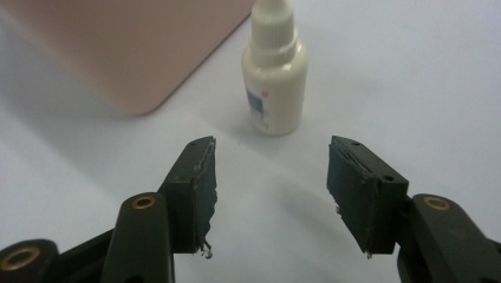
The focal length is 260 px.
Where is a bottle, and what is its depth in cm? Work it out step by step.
Position in the image: (274, 76)
Edges: (241, 67), (307, 67)
Size in the image = 307 − 241 = 66 px
Real size ≈ 2.9 cm
Distance from the camera = focal length × real size / size in the image = 260 × 2.9 / 66 = 11.4 cm
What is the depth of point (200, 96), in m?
0.175
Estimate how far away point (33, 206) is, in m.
0.154
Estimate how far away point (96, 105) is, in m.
0.183
